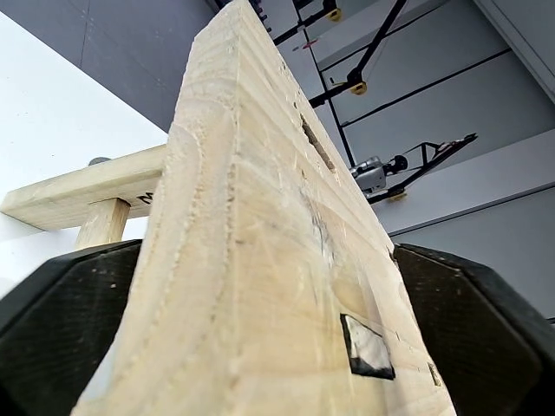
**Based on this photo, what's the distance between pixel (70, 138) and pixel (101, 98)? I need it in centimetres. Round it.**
8 centimetres.

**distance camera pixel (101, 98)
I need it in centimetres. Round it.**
33 centimetres.

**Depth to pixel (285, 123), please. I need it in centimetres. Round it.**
10 centimetres.

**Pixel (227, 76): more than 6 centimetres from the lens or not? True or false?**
True.

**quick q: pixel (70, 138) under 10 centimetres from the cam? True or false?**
False.

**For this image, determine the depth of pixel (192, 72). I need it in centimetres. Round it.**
10 centimetres.

